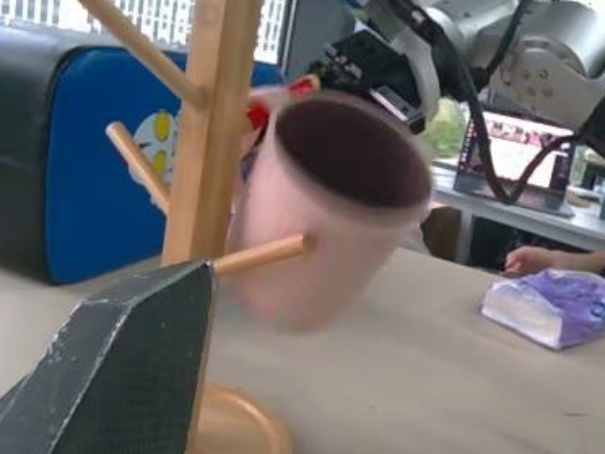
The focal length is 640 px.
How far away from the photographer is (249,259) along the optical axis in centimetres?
26.6

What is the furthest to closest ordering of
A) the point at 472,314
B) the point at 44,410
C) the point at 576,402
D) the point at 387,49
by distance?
the point at 472,314 > the point at 576,402 > the point at 387,49 > the point at 44,410

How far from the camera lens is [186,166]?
271 mm

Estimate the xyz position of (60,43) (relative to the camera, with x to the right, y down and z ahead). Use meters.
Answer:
(-0.162, -0.125, 0.459)

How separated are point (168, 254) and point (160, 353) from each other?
0.685ft

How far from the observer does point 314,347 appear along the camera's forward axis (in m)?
0.471

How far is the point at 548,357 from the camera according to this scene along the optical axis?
0.518m

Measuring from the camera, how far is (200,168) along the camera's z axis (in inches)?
10.49

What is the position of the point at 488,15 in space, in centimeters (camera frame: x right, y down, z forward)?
(11.0, -12.5, 36.9)

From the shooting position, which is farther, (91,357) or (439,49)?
(439,49)

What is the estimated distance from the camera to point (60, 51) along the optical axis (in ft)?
1.484

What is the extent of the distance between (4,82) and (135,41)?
10.84 inches

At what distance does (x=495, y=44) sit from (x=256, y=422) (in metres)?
0.253

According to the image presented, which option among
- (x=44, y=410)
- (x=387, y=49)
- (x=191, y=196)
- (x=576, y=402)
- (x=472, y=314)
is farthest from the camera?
(x=472, y=314)

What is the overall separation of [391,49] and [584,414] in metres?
0.279

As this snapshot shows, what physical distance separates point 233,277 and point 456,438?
0.177 metres

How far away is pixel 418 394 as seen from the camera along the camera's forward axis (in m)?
0.422

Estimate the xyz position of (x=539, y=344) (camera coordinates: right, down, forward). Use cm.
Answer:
(20.8, 10.3, 54.4)

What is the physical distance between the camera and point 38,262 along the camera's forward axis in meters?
0.479

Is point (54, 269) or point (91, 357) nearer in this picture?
point (91, 357)

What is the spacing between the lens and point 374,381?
43.2cm

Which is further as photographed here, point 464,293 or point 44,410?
point 464,293
